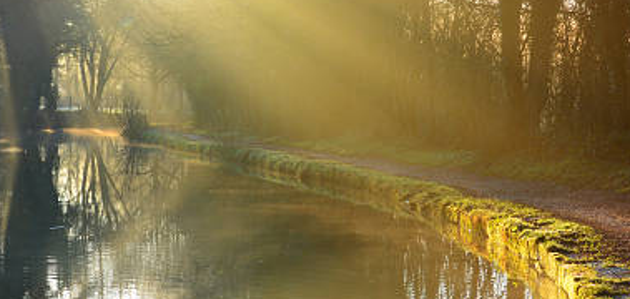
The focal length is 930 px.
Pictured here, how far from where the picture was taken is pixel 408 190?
17.3m

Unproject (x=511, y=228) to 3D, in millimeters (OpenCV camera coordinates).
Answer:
(2430, 981, 11827)

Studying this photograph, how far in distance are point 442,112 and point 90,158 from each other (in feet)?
41.9

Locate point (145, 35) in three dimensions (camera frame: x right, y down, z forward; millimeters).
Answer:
(-8235, -5540, 44698)

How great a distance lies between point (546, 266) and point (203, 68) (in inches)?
1268

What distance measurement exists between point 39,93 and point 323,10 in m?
37.5

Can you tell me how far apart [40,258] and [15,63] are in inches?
1888

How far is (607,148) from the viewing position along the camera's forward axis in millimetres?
18537

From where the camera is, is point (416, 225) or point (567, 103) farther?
point (567, 103)

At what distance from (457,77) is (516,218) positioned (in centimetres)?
1287

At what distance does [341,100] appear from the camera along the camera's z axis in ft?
110

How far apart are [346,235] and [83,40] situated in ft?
161

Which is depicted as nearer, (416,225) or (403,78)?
(416,225)

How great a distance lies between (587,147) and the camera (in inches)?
753

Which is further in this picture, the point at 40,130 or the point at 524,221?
the point at 40,130

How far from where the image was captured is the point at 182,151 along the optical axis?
37.0 meters

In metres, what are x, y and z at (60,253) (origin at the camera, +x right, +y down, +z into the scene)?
(-3.21, 1.32, 11.57)

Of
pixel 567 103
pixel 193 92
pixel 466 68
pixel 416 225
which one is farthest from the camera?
pixel 193 92

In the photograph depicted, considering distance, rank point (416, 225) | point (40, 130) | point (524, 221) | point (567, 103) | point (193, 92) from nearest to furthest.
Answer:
point (524, 221), point (416, 225), point (567, 103), point (193, 92), point (40, 130)

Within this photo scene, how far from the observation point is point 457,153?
79.5 feet

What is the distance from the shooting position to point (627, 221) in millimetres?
13064

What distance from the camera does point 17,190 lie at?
2012cm

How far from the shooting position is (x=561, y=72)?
20.4 metres
